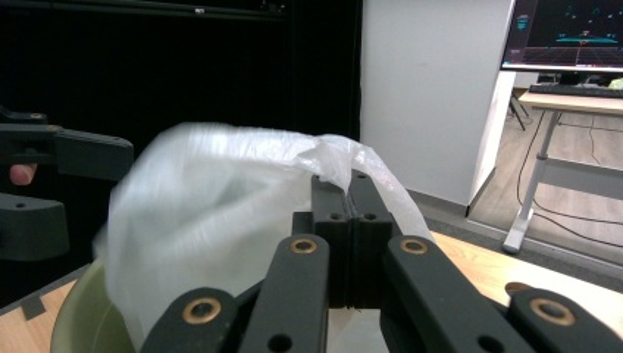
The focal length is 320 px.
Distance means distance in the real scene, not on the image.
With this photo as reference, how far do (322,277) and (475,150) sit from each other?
189.7 centimetres

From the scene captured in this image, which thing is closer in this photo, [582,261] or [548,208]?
[582,261]

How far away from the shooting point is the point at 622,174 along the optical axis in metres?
1.457

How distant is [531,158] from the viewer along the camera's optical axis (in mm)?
2689

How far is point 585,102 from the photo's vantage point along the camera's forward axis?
4.091 feet

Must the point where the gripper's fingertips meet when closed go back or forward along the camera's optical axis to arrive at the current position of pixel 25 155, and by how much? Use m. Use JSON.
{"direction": "forward", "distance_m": 0.056}

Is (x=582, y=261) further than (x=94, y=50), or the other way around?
(x=582, y=261)

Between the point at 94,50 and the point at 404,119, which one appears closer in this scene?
the point at 94,50

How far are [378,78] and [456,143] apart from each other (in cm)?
57.3

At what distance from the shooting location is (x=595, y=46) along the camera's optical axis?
53.99 inches

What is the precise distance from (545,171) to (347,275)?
1950mm

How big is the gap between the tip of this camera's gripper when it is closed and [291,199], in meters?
0.022

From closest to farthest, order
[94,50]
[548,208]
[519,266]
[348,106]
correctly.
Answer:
[519,266] → [94,50] → [348,106] → [548,208]

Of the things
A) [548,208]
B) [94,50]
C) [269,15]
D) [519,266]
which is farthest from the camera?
[548,208]

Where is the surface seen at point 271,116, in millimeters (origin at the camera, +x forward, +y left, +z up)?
(1640, 204, 303)

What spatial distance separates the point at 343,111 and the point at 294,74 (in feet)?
1.018

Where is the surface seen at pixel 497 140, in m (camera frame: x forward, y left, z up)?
(2.126, -1.248, 0.238)

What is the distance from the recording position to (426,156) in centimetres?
187.2

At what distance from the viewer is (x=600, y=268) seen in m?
1.446

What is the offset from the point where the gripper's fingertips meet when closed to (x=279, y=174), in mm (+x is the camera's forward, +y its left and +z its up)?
(17, 21, 7)

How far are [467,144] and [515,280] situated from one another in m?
1.406

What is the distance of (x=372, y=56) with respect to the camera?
1.837 m

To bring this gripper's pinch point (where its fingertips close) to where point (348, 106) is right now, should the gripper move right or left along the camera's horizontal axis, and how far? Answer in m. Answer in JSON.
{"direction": "right", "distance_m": 0.186}

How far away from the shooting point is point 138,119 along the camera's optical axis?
115.1 cm

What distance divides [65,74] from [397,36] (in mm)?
1505

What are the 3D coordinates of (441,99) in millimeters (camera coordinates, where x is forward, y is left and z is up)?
(1723, -707, 415)

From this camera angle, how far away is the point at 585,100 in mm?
1262
